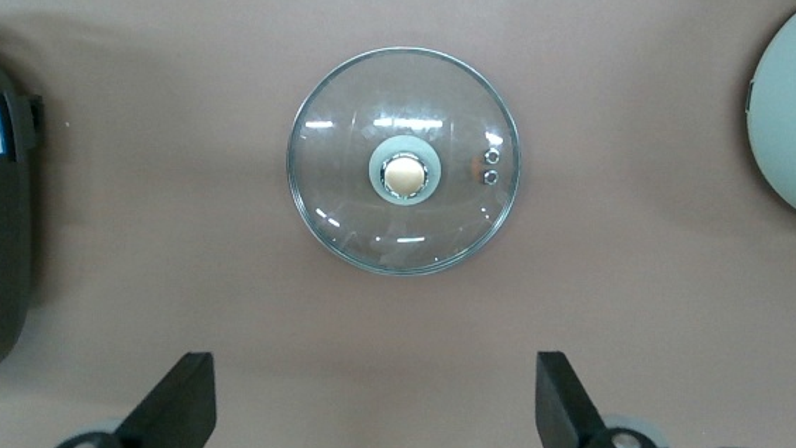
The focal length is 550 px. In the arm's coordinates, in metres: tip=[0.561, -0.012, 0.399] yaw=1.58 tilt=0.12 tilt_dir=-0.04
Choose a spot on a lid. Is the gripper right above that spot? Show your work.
Lid: pixel (405, 145)
Spot straight below the gripper: (403, 142)
Gap right in the picture ≈ 0.002 m
Gap up in the picture ≈ -0.003 m
Picture right, in the arm's axes = (cos(yaw), sin(yaw)) = (cos(1.58), sin(1.58)) = (-0.009, 1.000)
Picture up, in the arm's axes = (-sin(yaw), cos(yaw)) = (-1.000, -0.009)
Move = gap right · picture right + gap up · picture up = 0.002 · (-0.009, 1.000) + (-0.003) · (-1.000, -0.009) = (0.003, 0.002) m
New position = tip + move = (0.561, -0.012) + (0.003, 0.002) = (0.564, -0.010) m
Length of the move = √(0.003² + 0.002²) = 0.004 m
Lined up (within 0.02 m)? 0.004 < 0.02, so yes
